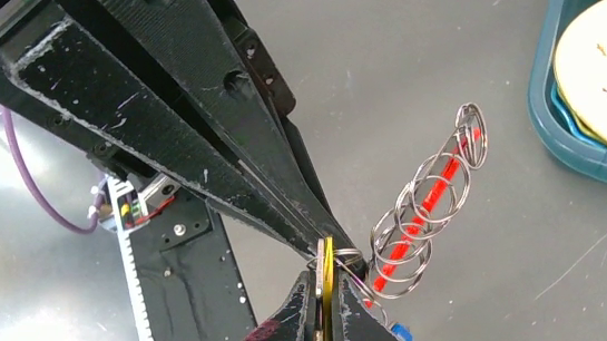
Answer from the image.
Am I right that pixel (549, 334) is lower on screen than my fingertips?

Yes.

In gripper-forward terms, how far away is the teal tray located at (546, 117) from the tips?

24.5 cm.

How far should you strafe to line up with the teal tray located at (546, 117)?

19.4 cm to the right.

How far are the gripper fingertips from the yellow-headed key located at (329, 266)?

1.9 cm.

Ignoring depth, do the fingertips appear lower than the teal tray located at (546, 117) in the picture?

Yes.

